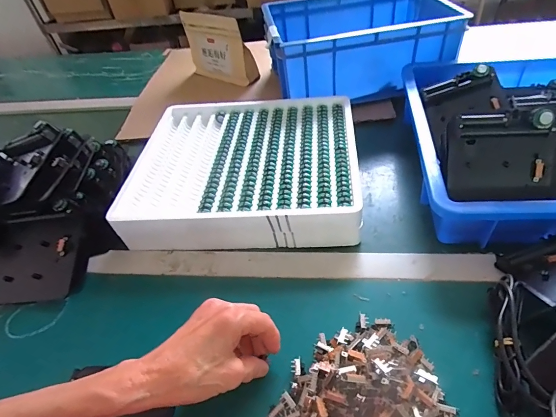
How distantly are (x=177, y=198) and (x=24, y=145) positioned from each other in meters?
0.23

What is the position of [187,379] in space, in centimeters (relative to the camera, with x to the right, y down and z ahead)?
(-6.6, 12.7, 24.9)

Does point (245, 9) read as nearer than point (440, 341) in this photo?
No

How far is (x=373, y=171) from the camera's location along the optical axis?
54.5 cm

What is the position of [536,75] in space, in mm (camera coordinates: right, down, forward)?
(450, -230, 591)

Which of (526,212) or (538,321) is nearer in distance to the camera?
(538,321)

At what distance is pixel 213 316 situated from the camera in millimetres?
279

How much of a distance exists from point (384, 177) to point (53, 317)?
47.8 centimetres

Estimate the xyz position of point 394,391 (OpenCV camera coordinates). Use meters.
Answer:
(0.100, 0.156, 0.276)

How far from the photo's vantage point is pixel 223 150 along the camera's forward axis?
54.3 centimetres

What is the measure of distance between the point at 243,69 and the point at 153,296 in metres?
0.54

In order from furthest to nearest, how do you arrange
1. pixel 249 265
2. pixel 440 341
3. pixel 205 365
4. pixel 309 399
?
pixel 249 265, pixel 440 341, pixel 309 399, pixel 205 365

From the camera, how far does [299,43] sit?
59.4 cm

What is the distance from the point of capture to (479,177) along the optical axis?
38.3 cm

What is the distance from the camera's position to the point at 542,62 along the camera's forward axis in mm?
583

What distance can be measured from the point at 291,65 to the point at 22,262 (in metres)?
0.50

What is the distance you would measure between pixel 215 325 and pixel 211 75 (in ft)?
2.30

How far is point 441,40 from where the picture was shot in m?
0.61

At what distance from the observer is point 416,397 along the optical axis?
27.6 centimetres

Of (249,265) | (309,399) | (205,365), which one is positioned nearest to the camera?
(205,365)

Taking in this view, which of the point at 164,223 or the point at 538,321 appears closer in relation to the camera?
the point at 538,321

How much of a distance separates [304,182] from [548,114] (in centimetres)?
27.7

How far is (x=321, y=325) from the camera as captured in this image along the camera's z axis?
13.90 inches
